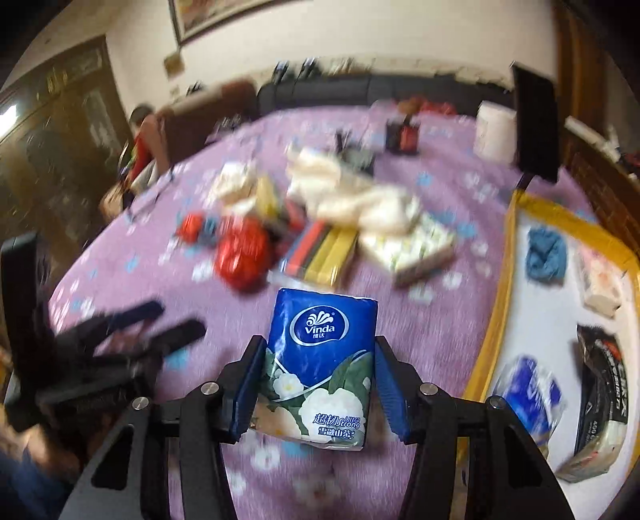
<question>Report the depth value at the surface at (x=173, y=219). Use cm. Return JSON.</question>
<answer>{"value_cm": 32.3}</answer>
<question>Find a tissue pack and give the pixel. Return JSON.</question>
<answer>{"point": [320, 360]}</answer>
